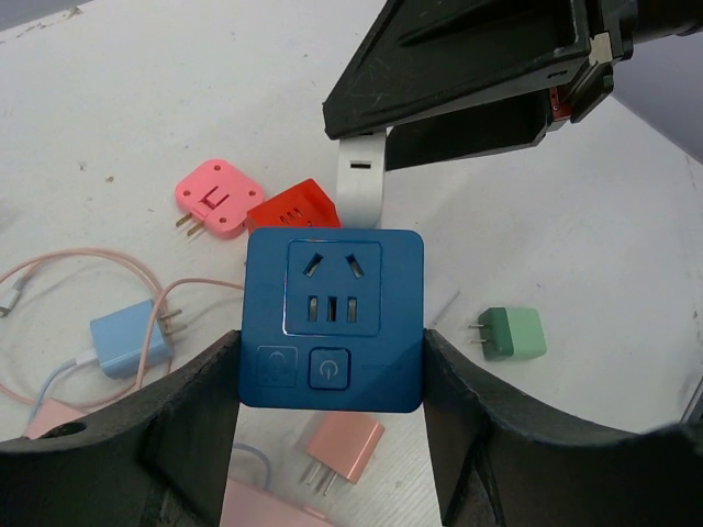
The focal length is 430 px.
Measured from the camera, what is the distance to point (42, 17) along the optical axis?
0.428m

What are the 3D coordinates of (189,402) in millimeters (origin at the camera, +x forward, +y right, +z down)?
(92, -37, 29)

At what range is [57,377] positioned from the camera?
293 mm

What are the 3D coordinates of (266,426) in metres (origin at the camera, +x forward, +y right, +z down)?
(0.305, -0.066, 0.114)

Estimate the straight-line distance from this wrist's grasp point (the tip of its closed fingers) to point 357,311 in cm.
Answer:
2.1

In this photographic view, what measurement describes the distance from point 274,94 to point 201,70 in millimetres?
78

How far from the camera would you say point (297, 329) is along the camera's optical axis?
133mm

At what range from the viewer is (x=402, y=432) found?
0.321m

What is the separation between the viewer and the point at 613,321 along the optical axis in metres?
0.399

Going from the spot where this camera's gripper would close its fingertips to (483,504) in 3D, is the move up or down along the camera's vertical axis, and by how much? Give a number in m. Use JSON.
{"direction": "down", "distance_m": 0.020}

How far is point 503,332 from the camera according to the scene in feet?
1.127

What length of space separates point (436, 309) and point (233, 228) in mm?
176

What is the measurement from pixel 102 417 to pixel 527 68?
0.428ft

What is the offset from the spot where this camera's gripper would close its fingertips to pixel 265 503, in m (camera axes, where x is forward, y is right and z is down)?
(0.082, -0.042, 0.104)

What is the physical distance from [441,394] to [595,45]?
11.6cm

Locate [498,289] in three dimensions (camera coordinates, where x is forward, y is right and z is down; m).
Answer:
(0.390, 0.127, 0.020)

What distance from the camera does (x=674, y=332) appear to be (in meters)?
0.408

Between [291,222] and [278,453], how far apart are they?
6.47 inches

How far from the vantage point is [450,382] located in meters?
0.102

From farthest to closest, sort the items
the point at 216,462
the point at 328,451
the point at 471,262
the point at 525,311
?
1. the point at 471,262
2. the point at 525,311
3. the point at 328,451
4. the point at 216,462

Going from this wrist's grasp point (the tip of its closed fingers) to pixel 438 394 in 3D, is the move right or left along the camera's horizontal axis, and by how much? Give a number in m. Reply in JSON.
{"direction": "right", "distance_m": 0.030}

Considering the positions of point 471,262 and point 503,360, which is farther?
point 471,262

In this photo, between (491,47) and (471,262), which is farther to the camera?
(471,262)

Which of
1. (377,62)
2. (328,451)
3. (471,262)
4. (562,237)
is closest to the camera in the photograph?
(377,62)

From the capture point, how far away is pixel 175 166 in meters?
0.383

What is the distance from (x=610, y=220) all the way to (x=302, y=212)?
0.339 metres

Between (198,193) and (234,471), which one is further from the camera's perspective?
(198,193)
